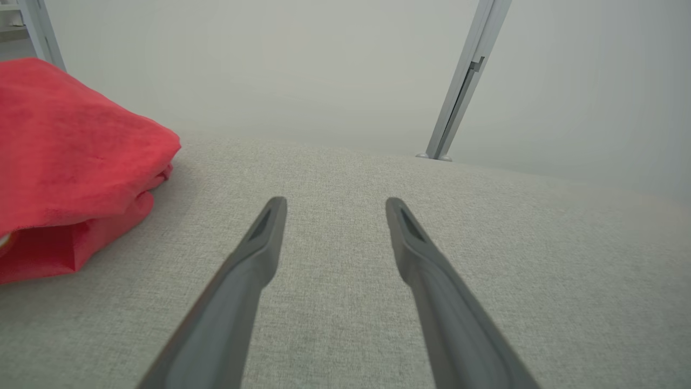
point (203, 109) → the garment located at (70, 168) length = 61.4 cm
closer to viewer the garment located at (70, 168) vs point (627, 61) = The garment located at (70, 168)
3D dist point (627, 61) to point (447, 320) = 89.8 cm
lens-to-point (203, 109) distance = 69.3 cm
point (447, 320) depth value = 6.1 cm
